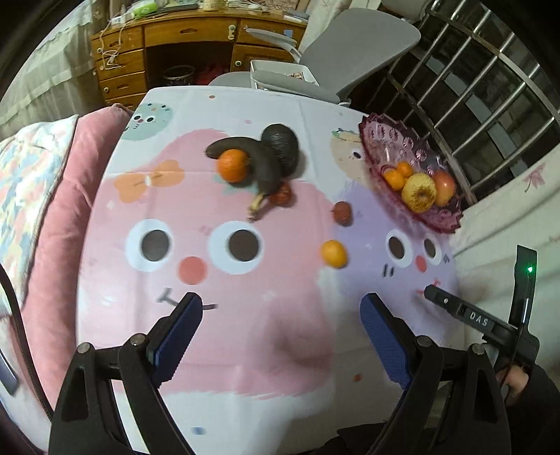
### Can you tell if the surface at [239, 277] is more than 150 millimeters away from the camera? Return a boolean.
true

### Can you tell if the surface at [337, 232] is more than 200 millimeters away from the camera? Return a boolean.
true

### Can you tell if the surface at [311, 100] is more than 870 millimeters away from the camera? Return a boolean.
false

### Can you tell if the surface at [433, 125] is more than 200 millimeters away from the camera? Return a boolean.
true

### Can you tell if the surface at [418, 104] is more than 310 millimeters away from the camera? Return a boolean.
true

